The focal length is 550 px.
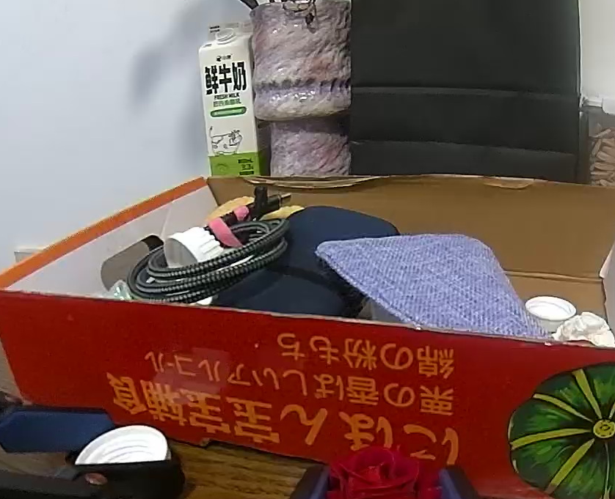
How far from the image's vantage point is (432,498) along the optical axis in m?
0.127

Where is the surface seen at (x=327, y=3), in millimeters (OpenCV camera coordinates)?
(15, -300, 614)

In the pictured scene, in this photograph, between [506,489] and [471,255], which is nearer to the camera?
[506,489]

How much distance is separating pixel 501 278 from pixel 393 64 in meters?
0.409

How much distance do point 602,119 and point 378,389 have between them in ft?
1.512

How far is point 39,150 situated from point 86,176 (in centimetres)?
17.8

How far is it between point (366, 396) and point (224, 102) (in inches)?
24.31

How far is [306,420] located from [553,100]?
1.506 ft

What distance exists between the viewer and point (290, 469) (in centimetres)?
20.7

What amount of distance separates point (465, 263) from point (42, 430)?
0.204 metres

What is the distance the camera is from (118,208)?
41.12 inches

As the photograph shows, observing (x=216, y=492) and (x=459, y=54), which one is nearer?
(x=216, y=492)

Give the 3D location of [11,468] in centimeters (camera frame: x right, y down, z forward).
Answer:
(-15.0, 9.8, 22.6)

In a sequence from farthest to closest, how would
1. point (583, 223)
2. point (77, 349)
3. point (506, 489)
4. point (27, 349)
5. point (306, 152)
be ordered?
point (306, 152) > point (583, 223) > point (27, 349) > point (77, 349) > point (506, 489)

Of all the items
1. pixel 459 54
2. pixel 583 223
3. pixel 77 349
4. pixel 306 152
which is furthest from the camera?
pixel 306 152

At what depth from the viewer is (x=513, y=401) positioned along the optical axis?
156 millimetres

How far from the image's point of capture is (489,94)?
545mm

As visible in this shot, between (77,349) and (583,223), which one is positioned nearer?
(77,349)

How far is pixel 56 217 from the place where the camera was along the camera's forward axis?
3.795 ft

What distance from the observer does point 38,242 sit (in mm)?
1225

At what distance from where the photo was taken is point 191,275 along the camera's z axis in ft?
0.835

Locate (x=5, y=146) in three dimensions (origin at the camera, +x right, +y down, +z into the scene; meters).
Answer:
(-0.740, -0.281, 1.180)

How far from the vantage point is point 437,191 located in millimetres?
373
